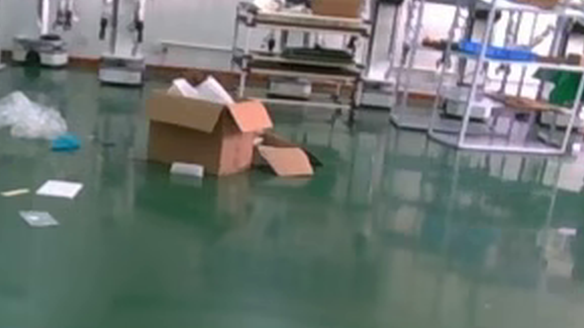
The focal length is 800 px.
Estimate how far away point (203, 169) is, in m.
4.290
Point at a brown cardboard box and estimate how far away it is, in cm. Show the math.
Pixel: (199, 132)
Edge pixels: (150, 130), (252, 140)
Size in pixels = sqrt((252 - 150)^2 + (140 - 130)^2) = 102 px
True size ≈ 56.7 cm
Distance from the camera = focal length * true size / size in pixels = 800 * 56.7 / 102 = 444.7 cm
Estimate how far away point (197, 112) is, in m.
4.168
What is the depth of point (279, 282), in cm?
331.1
